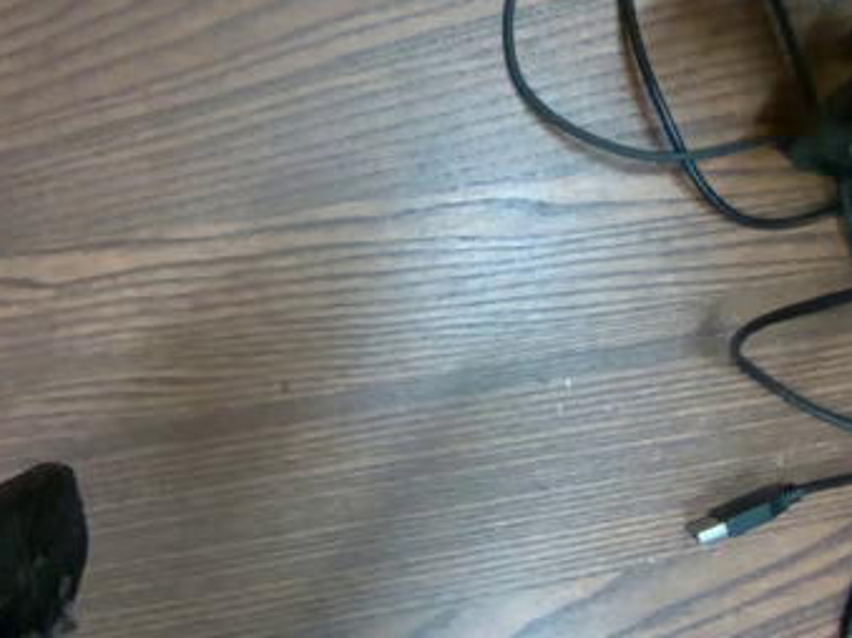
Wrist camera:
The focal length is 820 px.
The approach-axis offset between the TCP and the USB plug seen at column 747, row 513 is 18 centimetres.
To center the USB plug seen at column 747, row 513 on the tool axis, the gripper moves 10 centimetres to the right and 18 centimetres down.
